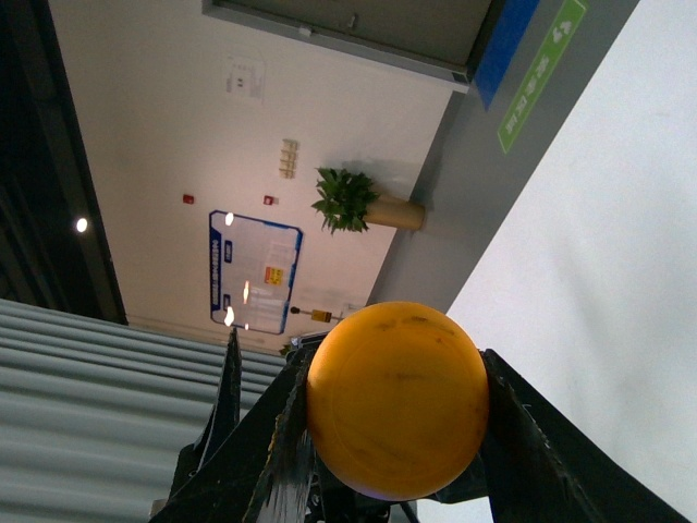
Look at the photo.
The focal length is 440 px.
How much distance separates the camera from pixel (x=601, y=384)? I need it in inches.
13.8 inches.
What is the depth value of pixel (x=305, y=433)? I need it in inches.
3.5 inches.
Let me know the depth of pixel (x=223, y=470). I need it in inches.
2.5 inches.
